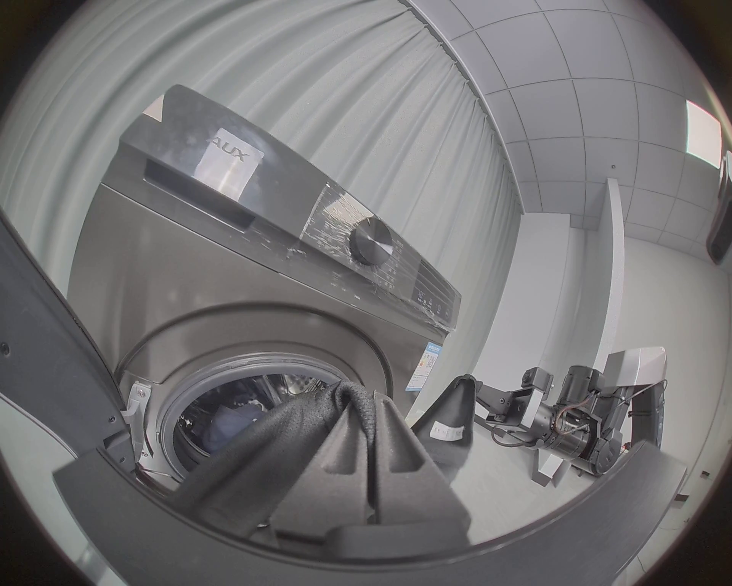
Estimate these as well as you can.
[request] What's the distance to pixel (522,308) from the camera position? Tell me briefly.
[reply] I'd say 2.047 metres.
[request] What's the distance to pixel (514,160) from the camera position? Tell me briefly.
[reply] I'd say 1.730 metres.
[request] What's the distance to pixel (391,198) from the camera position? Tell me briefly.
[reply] I'd say 0.925 metres.
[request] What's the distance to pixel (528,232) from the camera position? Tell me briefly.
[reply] I'd say 2.266 metres.
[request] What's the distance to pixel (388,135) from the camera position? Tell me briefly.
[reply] I'd say 0.839 metres.
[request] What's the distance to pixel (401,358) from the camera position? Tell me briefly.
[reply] I'd say 0.336 metres.
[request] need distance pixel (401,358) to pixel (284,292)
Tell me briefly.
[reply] It's about 0.232 metres.
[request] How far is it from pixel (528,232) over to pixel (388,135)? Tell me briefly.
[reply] Looks like 2.624 metres.
